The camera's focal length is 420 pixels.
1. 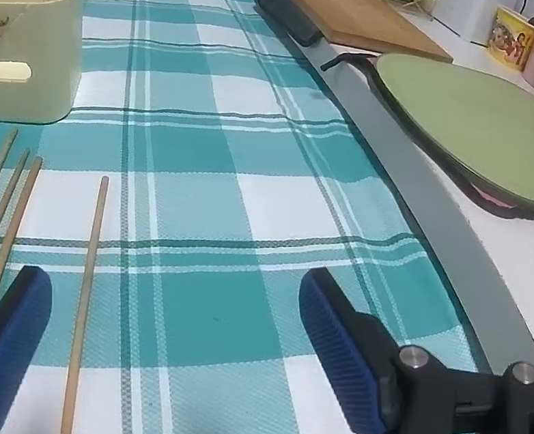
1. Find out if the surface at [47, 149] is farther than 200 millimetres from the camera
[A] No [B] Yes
[B] Yes
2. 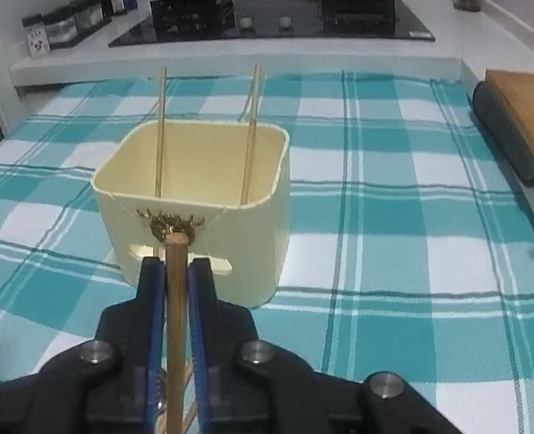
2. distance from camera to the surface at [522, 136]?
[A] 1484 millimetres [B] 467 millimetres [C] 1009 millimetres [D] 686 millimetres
[B] 467 millimetres
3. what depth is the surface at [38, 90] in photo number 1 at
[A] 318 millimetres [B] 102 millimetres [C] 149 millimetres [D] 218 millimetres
[A] 318 millimetres
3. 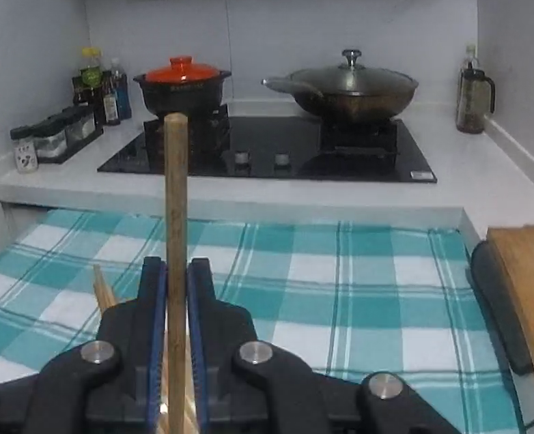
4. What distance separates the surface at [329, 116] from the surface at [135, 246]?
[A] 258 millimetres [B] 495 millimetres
[B] 495 millimetres
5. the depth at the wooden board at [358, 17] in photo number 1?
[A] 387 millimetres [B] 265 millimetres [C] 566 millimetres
[C] 566 millimetres
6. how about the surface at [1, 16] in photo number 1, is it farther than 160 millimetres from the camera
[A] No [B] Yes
[B] Yes
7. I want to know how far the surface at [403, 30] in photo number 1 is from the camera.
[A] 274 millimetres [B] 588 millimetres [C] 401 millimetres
[B] 588 millimetres
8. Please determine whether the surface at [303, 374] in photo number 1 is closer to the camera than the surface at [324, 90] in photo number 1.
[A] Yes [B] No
[A] Yes
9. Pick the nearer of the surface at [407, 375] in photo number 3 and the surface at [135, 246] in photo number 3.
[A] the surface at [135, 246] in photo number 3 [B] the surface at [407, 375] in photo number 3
[B] the surface at [407, 375] in photo number 3
